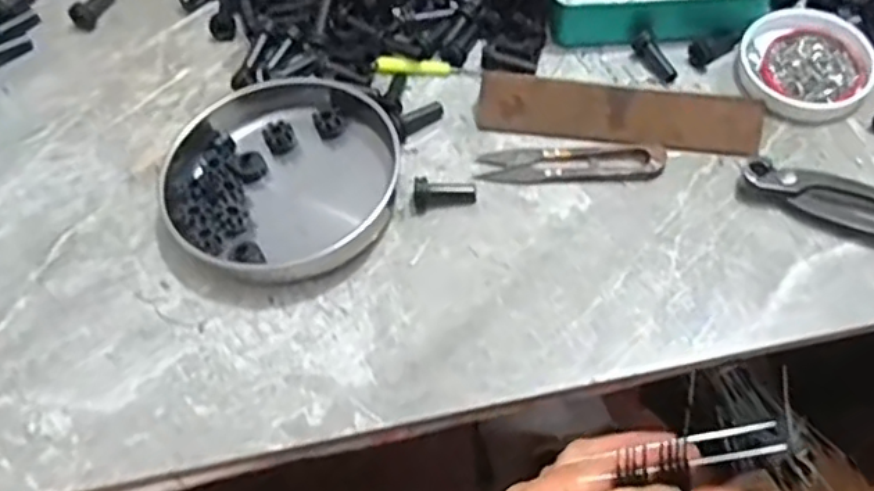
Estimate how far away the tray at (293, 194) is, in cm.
47.3
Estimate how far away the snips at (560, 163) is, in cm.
48.8
